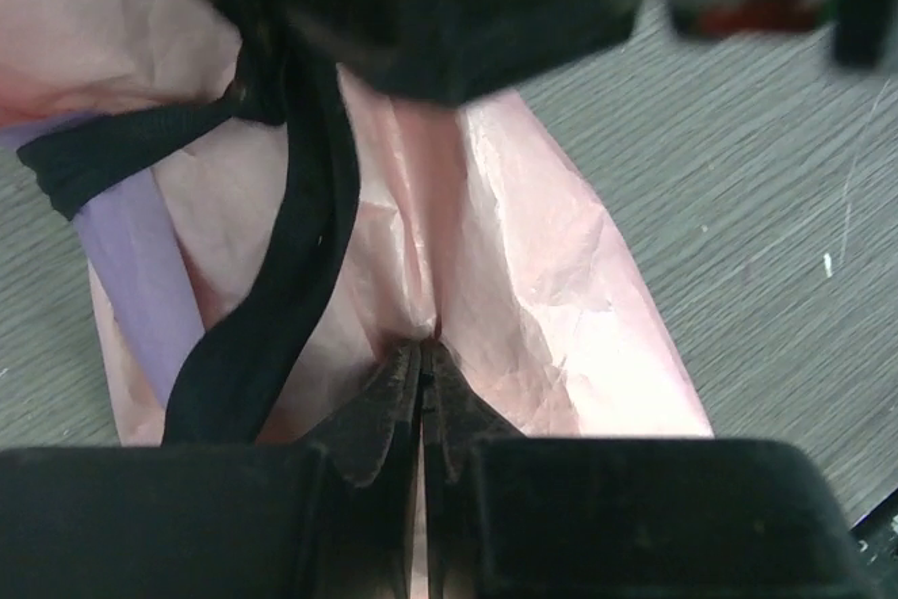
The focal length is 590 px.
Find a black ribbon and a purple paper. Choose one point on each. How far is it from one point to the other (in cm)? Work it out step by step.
Black ribbon: at (87, 156), depth ≈ 13.0 cm
Purple paper: at (122, 222), depth ≈ 13.2 cm
Offset across the image ≈ 1.6 cm
Depth offset = 13.2 − 13.0 = 0.2 cm
Straight-line distance = √(offset across the image² + depth offset²) = √(1.6² + 0.2²) = 1.6 cm
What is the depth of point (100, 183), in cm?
13.1
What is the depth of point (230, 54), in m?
0.137
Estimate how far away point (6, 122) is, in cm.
12.9
